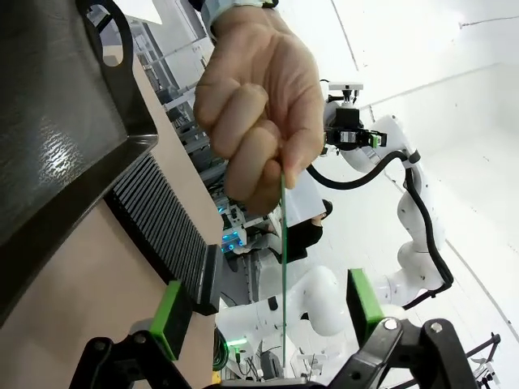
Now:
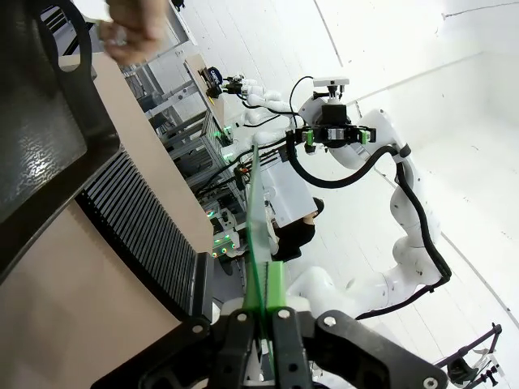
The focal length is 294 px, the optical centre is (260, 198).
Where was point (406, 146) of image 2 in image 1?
[416, 152]
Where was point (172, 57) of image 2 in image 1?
[189, 53]
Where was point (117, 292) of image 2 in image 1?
[131, 276]
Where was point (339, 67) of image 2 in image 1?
[355, 71]
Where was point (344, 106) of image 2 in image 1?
[357, 110]
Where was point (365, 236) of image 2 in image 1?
[371, 240]
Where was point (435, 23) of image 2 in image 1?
[451, 31]
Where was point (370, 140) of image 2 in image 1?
[380, 144]
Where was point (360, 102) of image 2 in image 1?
[373, 107]
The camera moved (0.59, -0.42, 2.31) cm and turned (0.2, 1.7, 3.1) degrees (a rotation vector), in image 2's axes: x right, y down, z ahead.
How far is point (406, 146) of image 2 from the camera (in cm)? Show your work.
Same point in image 1: (416, 152)
Lens distortion: too large to triangulate
Depth ≈ 68.6 cm
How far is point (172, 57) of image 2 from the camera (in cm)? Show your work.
Same point in image 1: (189, 53)
Lens distortion: too large to triangulate
Depth ≈ 341.7 cm
